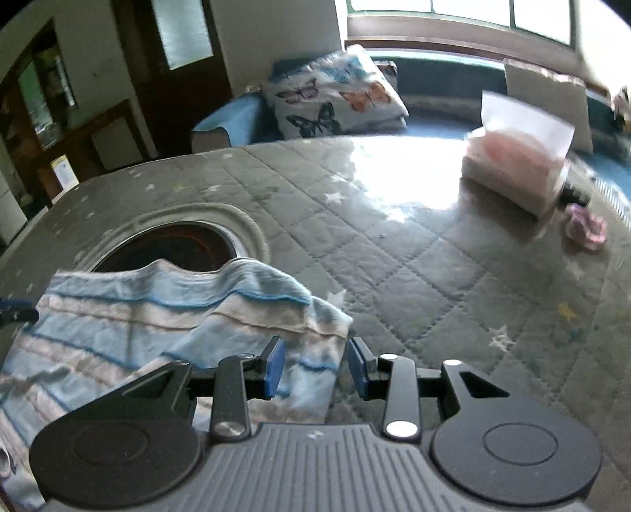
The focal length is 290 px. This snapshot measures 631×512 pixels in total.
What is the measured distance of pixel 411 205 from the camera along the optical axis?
284 millimetres

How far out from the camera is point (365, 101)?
1201 millimetres

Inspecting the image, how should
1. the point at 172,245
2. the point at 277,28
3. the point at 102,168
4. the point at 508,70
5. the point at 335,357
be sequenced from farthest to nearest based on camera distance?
the point at 102,168, the point at 277,28, the point at 508,70, the point at 172,245, the point at 335,357

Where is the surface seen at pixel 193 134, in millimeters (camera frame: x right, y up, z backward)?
(-550, 614, -1123)

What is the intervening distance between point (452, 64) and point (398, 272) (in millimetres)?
1662

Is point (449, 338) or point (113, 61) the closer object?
point (449, 338)

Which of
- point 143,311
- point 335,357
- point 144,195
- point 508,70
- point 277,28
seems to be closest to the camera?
point 335,357

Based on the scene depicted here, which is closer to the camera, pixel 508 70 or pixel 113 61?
pixel 508 70

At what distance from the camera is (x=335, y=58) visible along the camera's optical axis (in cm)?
124.6

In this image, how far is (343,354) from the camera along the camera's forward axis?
0.181m

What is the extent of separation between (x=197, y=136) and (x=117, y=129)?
1.785 meters

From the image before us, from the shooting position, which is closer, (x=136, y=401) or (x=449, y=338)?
(x=136, y=401)

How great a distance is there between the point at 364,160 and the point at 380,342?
10.35 inches

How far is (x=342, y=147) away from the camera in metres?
0.403

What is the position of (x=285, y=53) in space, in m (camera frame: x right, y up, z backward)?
(-0.201, 1.380, -1.481)

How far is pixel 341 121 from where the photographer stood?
4.055ft

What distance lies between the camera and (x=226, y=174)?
397 mm

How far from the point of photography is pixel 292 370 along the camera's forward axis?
172mm

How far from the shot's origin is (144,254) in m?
0.297

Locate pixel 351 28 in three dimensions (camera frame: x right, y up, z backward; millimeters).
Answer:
(264, 1879, -1690)

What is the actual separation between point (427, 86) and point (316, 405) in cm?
174.3

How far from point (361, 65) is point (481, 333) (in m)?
1.505

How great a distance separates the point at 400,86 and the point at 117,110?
222.3 centimetres
